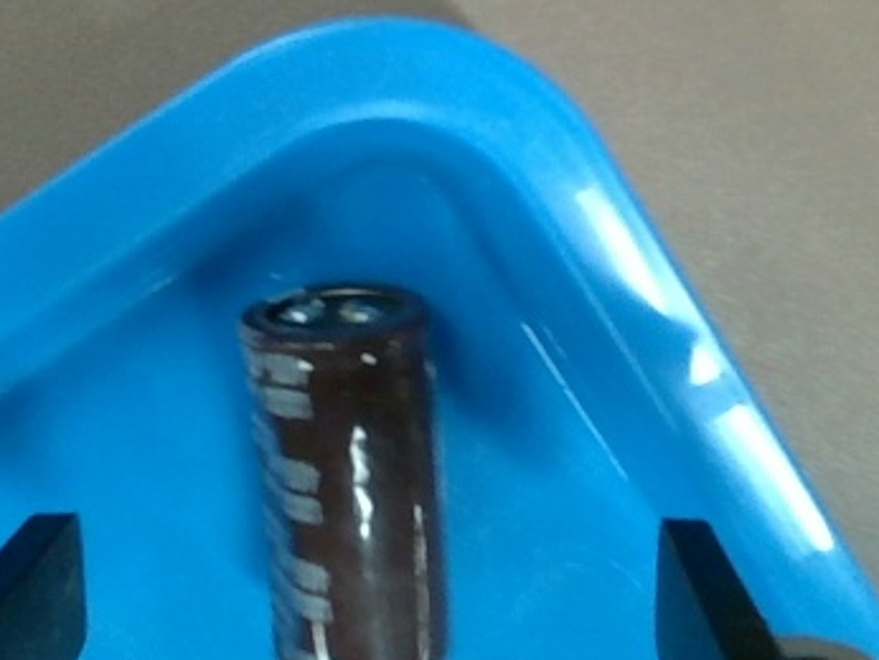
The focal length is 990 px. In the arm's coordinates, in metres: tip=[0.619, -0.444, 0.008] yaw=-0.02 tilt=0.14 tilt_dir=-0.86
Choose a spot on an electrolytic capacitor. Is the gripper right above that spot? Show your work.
Electrolytic capacitor: at (349, 496)
Where the gripper would land: (370, 573)
Gap right in the image ~ -0.003 m
Gap up in the image ~ 0.022 m
Image right, in the arm's axes = (cos(yaw), sin(yaw)) = (cos(-0.02), sin(-0.02)) = (1.000, -0.020)
Image up, in the arm's axes = (-sin(yaw), cos(yaw)) = (0.020, 1.000)
Move = gap right * image right + gap up * image up = -0.003 * (1.000, -0.020) + 0.022 * (0.020, 1.000) = (-0.003, 0.022) m
New position = tip + move = (0.619, -0.444) + (-0.003, 0.022) = (0.616, -0.422) m
Distance to move = sqrt((-0.003)**2 + 0.022**2) = 0.022 m
Lined up (within 0.02 m)? 0.022 >= 0.02, so no
